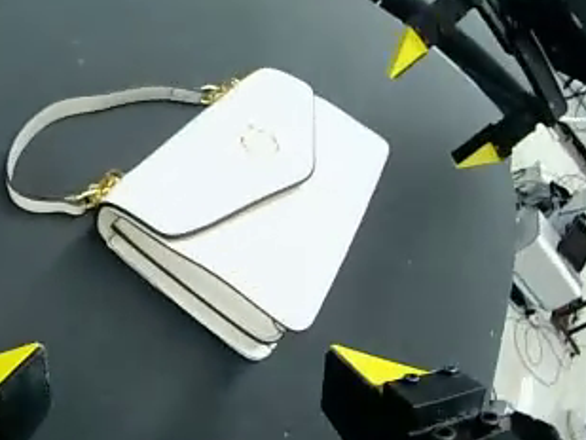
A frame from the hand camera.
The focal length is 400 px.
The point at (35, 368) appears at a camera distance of 8.1 cm.
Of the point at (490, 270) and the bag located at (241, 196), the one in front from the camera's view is the bag located at (241, 196).
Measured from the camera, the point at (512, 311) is 187.1 cm away.
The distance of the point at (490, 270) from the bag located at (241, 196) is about 33.3 cm.
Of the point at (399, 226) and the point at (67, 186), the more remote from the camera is the point at (399, 226).
